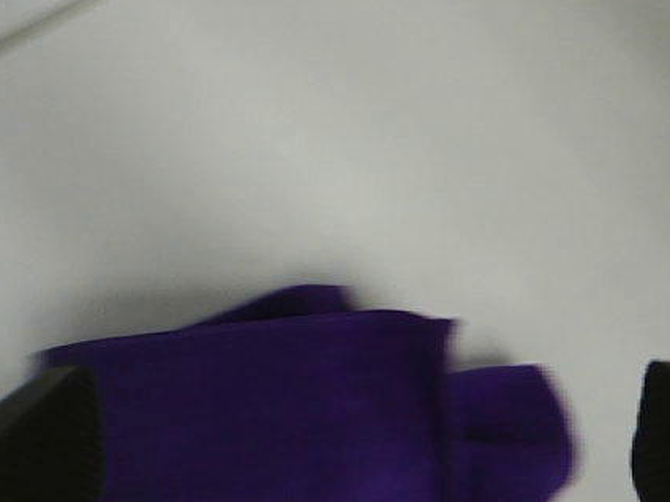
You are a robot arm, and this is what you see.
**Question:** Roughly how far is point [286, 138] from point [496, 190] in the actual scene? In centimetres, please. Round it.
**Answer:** Around 10 cm.

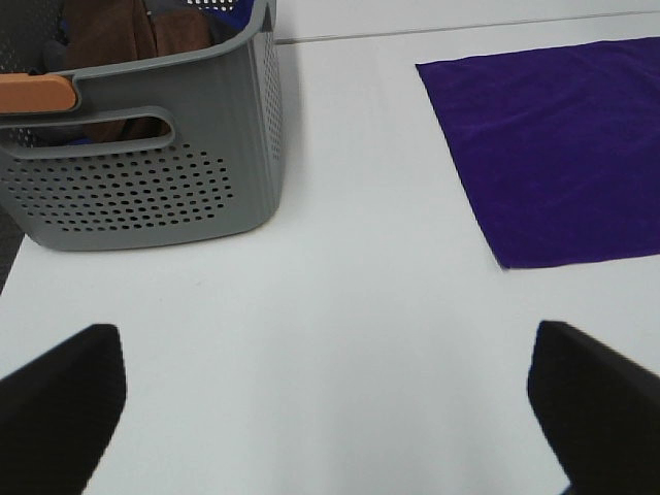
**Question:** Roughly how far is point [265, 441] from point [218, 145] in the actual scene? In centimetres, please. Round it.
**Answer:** Around 22 cm.

